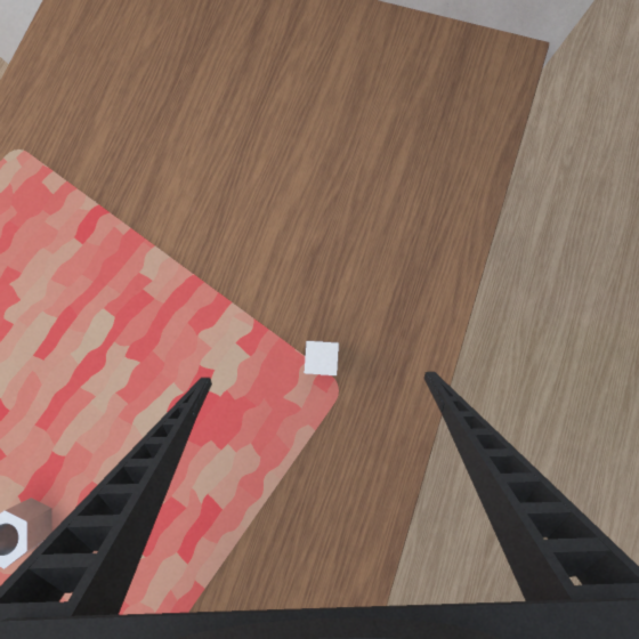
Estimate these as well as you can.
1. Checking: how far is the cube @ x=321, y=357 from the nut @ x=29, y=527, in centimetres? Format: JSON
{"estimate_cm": 28.2}
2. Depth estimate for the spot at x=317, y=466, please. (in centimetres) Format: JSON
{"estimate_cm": 24.0}
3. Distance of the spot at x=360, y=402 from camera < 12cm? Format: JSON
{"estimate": false}
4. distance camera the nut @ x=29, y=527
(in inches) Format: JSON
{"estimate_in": 8.8}
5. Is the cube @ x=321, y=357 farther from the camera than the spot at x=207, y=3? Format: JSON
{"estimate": false}
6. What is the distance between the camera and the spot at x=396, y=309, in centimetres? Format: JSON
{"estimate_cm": 25.5}
